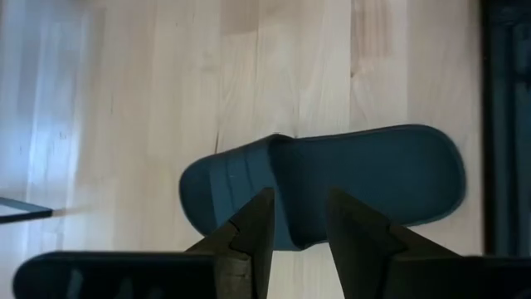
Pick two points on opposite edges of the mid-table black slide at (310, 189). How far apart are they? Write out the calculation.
True size: about 23.3 cm
Endpoints: (181, 199), (464, 179)
Size in pixels = sqrt((464 - 181)^2 + (199 - 179)^2) = 284 px
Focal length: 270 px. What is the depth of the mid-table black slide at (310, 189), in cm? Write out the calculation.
Distance = focal length * true size / size in pixels = 270 * 23.3 / 284 = 22.2 cm
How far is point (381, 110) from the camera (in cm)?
22.0
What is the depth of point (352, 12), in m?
0.235
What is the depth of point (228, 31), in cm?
27.7
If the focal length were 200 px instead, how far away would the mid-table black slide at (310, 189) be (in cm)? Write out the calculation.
Distance = focal length * true size / size in pixels = 200 * 23.3 / 284 = 16.4 cm
